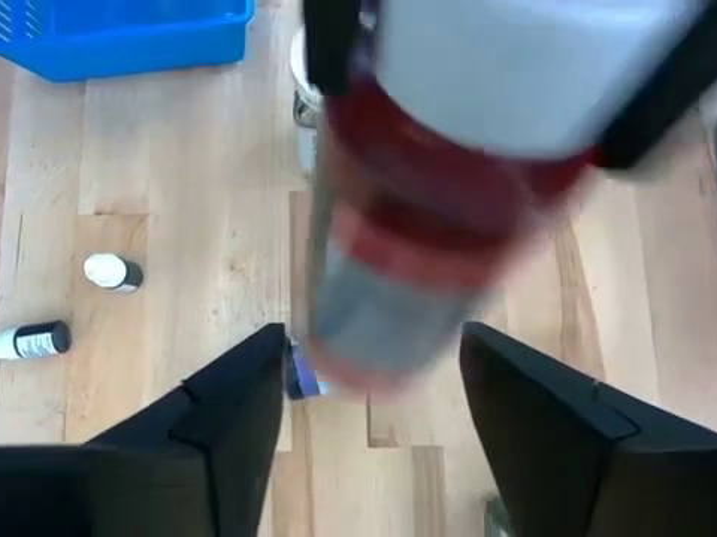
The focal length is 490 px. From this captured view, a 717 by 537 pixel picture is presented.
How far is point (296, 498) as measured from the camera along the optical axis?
0.906ft

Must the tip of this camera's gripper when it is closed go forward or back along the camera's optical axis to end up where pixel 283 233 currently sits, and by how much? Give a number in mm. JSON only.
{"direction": "forward", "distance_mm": 190}

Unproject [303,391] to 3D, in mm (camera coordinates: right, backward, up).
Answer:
(-29, -258, -65)

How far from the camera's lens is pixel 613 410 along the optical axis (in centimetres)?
6.8

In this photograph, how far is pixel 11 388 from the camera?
0.28m

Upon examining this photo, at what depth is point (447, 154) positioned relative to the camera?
0.05 m

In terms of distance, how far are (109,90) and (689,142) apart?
0.38m

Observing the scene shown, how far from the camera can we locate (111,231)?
293 mm

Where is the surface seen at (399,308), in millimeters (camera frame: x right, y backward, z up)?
(6, -77, -6)

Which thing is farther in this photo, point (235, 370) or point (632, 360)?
point (632, 360)

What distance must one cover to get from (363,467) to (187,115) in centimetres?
24.2

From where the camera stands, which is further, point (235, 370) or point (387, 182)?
point (235, 370)

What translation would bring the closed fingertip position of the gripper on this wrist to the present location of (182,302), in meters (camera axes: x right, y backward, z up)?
(-0.112, -0.180, -0.002)

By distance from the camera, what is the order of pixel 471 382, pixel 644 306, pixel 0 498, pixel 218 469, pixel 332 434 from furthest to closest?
pixel 644 306, pixel 332 434, pixel 471 382, pixel 218 469, pixel 0 498

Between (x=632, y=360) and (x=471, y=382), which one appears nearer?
(x=471, y=382)

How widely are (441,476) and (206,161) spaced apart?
9.33 inches

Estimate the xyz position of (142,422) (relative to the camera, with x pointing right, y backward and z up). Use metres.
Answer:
(-0.028, -0.062, -0.020)

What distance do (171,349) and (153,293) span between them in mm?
36

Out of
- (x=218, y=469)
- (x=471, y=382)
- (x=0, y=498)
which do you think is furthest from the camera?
(x=471, y=382)

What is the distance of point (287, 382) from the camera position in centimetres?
25.7

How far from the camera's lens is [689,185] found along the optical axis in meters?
0.32

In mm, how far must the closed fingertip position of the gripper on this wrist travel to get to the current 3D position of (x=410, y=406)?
190

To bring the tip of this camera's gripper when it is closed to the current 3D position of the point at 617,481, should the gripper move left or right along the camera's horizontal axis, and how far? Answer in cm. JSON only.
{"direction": "right", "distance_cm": 2.6}

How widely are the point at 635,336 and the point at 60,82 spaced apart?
39.6cm

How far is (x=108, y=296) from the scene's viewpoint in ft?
0.94

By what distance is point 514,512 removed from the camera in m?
0.09

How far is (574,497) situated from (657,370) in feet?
0.91
